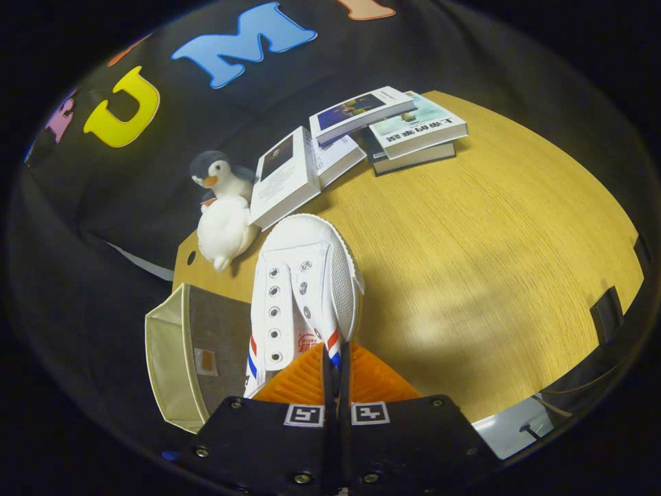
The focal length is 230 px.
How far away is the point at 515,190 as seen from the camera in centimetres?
25.8

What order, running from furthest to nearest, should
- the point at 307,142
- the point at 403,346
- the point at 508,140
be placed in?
the point at 307,142 → the point at 508,140 → the point at 403,346

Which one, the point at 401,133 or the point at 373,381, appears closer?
the point at 373,381

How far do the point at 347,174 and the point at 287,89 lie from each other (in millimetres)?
403

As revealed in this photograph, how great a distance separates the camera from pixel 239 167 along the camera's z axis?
50.3cm

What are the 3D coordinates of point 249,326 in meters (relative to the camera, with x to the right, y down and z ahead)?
(-0.129, 0.142, 0.322)

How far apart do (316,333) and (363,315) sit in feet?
0.573

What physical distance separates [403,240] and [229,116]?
65.1 centimetres

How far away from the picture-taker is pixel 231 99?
483 millimetres

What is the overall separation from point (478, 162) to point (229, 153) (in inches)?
27.57

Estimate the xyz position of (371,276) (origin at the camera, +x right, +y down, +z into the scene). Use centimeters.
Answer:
(6.0, 4.8, 32.3)

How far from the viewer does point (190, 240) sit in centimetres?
72.9

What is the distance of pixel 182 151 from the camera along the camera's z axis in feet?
1.862

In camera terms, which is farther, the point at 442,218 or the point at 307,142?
the point at 307,142

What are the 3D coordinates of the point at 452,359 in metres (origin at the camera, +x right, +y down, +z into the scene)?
(0.149, 0.155, 0.215)

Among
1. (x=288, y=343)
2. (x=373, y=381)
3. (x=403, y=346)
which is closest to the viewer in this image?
(x=373, y=381)

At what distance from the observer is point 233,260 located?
512mm

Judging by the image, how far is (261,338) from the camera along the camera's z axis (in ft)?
0.467

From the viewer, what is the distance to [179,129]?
0.498 m

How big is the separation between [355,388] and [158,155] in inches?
34.18

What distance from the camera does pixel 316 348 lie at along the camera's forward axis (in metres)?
0.128

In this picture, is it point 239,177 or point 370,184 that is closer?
point 370,184

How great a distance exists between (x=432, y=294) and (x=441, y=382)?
13.6 cm
